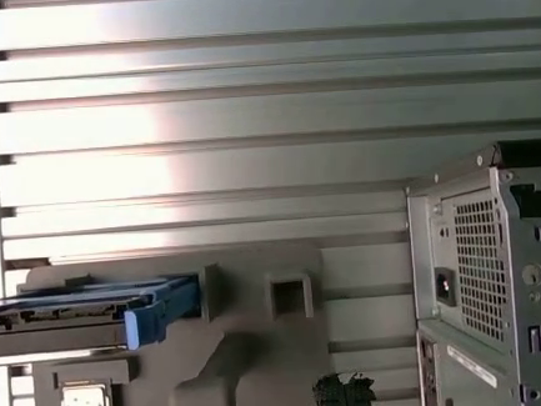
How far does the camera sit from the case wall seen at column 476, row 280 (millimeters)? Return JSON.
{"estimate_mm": 275}
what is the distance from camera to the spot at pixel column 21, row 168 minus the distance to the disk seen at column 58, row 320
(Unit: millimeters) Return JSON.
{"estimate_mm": 164}
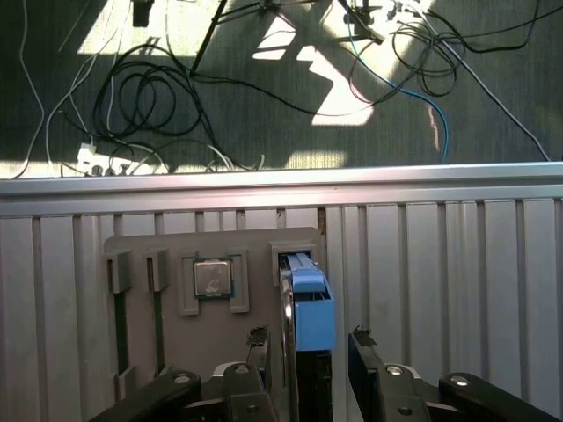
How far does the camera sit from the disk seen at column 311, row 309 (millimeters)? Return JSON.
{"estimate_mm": 182}
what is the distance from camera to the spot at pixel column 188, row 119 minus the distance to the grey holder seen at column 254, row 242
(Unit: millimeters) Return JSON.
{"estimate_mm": 818}
